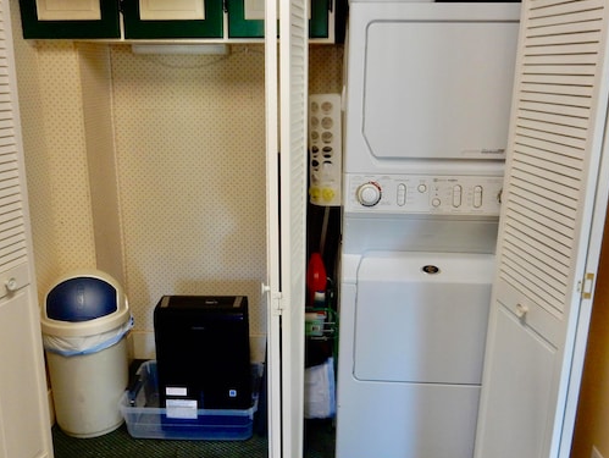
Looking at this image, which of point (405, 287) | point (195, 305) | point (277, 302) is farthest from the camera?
point (195, 305)

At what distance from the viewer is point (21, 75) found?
2287 mm

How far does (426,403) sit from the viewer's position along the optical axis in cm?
224

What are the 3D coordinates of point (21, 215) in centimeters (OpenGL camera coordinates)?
(-100, 5, -202)

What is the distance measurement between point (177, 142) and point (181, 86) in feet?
0.89

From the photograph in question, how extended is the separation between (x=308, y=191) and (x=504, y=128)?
0.79 m

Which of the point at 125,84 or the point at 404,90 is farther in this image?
the point at 125,84

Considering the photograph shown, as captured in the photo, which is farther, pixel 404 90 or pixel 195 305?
pixel 195 305

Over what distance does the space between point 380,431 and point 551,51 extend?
149 cm

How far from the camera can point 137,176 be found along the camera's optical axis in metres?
2.88

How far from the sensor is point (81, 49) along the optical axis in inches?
95.9

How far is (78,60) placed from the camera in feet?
7.96

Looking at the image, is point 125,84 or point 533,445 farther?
point 125,84

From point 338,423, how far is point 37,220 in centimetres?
151

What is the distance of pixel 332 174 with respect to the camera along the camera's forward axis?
2301 millimetres

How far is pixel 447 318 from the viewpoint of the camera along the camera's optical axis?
2.14m

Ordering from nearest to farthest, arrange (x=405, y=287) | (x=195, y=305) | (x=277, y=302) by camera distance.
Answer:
(x=277, y=302)
(x=405, y=287)
(x=195, y=305)

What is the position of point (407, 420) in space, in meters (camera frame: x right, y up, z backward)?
(0.39, -0.74, -2.27)

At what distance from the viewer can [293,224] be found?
1.83 m

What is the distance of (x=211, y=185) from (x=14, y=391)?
1.28 m

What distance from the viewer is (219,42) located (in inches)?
90.6

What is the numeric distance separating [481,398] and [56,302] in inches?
68.4

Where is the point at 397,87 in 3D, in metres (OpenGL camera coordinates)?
(0.32, 0.49, -2.02)
